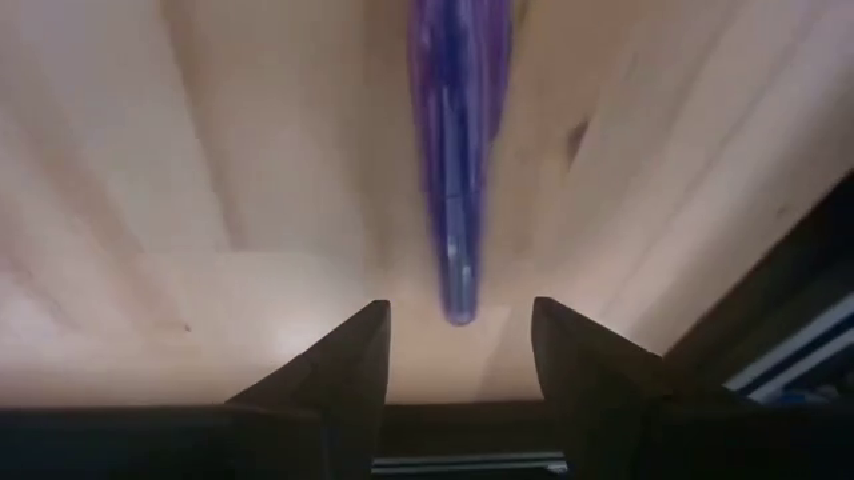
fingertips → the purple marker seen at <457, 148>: 4.5 cm.
